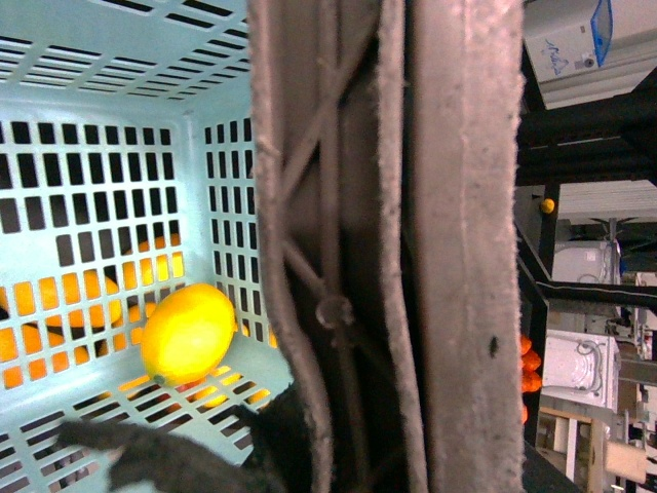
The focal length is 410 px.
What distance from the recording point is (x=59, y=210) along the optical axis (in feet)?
0.91

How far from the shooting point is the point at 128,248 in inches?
12.70

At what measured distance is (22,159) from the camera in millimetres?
268

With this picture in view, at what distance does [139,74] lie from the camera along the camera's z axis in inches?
9.50

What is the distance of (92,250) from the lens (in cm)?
30.2

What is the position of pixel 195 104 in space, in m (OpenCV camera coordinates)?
(-0.104, -0.116, 0.319)

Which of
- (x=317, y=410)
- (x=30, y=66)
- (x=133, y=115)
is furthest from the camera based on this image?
(x=133, y=115)

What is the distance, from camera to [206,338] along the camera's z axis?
320 mm

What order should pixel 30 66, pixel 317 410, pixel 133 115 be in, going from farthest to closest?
1. pixel 133 115
2. pixel 30 66
3. pixel 317 410

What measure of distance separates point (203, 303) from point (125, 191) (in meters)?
0.11

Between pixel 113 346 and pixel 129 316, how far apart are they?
0.03 meters

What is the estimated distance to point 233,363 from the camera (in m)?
0.34

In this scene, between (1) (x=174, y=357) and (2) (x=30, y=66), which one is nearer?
(2) (x=30, y=66)

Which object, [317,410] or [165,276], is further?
[165,276]

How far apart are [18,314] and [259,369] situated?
170mm

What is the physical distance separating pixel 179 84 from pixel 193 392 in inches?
8.61

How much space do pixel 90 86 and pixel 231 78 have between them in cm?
9.3

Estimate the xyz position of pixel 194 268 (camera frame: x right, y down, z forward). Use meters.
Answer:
(-0.117, 0.014, 0.358)

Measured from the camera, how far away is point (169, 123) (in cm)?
32.6

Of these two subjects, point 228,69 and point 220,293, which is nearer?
point 228,69

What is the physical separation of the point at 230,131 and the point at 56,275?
0.16m

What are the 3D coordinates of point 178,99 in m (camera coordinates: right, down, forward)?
(-0.109, -0.111, 0.295)

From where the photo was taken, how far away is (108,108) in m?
0.29
